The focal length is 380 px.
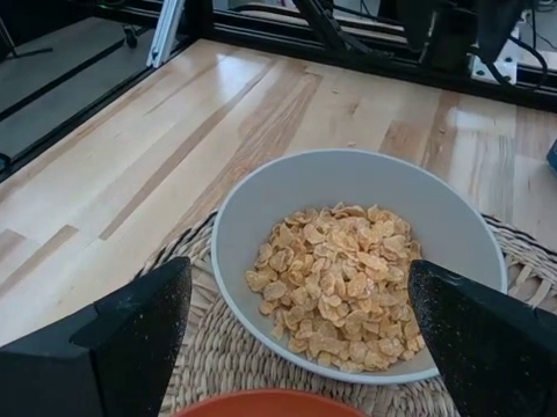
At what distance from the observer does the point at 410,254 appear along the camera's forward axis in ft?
0.906

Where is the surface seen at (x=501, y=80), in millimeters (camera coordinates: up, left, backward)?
(162, -282, -482)

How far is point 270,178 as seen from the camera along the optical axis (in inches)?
10.99

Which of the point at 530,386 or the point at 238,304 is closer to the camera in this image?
the point at 530,386

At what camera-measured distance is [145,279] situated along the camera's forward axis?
0.087 meters

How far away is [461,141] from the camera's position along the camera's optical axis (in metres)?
0.428

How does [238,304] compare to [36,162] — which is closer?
[238,304]

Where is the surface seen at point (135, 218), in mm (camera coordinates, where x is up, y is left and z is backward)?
(-9, 130, -335)

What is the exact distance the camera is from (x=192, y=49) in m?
0.594

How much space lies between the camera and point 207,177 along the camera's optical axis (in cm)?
37.6

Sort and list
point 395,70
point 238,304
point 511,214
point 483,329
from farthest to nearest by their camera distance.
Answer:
point 395,70 → point 511,214 → point 238,304 → point 483,329

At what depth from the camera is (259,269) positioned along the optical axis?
27.5 cm

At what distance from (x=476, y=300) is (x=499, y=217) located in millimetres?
311

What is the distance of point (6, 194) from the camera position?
0.352 metres

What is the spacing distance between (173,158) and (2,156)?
0.569ft

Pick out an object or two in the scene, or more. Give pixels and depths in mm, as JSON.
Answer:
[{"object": "pale grey bowl", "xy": [357, 272], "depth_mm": 241}]

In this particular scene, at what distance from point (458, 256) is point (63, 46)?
3.171m

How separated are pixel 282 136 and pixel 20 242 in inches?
10.90
